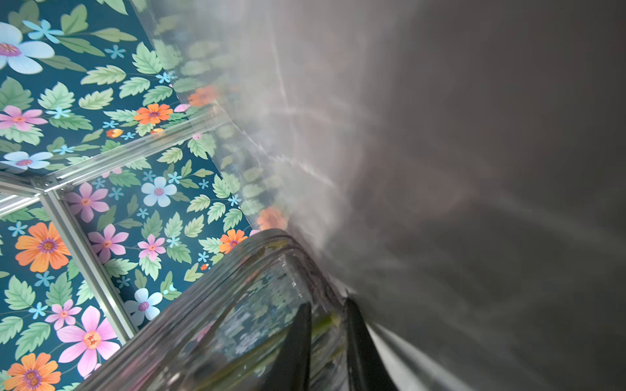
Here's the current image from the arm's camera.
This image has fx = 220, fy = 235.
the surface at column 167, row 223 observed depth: 66 cm
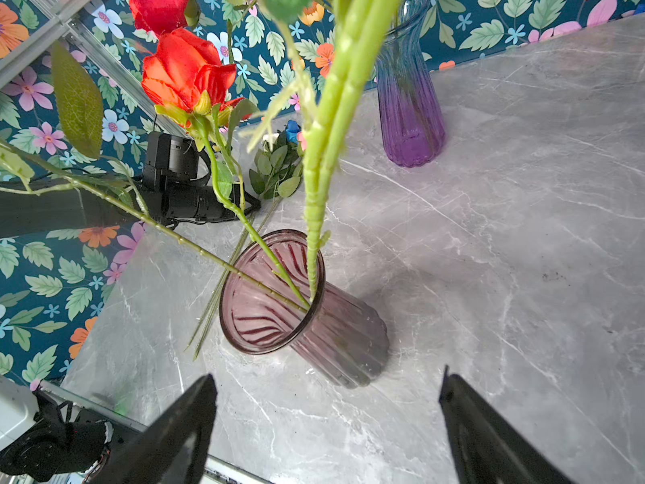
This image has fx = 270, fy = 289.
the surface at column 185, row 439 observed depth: 8 cm
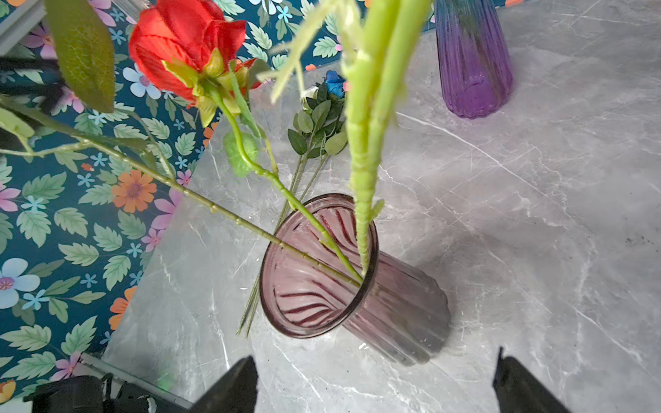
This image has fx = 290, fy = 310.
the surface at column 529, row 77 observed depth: 41 cm
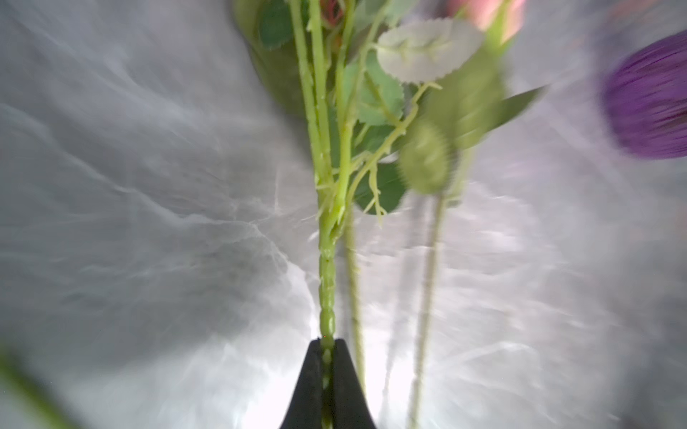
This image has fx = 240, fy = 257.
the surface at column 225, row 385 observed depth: 12 cm
